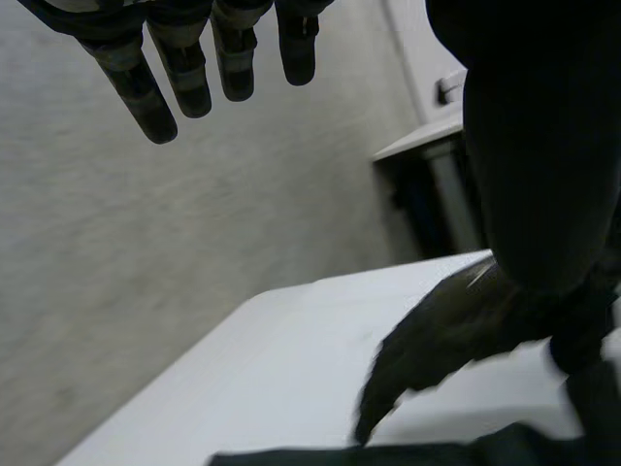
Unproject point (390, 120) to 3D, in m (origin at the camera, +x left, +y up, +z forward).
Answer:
(-0.421, 0.614, 2.024)

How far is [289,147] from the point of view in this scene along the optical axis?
1.182 metres

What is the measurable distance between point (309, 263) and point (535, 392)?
839mm

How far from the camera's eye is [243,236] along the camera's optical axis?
93.5 cm

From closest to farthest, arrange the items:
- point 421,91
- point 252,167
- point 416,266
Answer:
point 416,266
point 252,167
point 421,91

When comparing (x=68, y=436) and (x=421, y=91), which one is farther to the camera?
(x=421, y=91)

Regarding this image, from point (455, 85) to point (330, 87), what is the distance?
90.3 cm

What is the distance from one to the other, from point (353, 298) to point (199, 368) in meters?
0.284

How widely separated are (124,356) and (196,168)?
42.1 cm

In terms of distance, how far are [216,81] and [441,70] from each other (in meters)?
1.535

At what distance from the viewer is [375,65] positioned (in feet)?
6.594

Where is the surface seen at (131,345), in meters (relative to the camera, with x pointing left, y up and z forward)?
(0.310, -0.188, 0.652)

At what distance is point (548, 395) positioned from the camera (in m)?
0.315

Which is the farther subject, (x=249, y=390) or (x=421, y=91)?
(x=421, y=91)

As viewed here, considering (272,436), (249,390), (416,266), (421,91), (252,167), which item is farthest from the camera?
(421,91)

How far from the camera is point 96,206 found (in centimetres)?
65.2

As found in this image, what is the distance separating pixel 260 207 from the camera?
1009 mm

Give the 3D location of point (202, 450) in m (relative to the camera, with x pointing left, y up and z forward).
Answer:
(0.121, -0.239, 0.420)

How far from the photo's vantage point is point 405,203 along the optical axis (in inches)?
71.83

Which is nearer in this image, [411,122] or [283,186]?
[283,186]

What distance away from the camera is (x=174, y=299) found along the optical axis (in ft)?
2.429

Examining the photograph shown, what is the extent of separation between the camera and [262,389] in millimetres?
491

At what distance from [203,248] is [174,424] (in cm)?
40.0
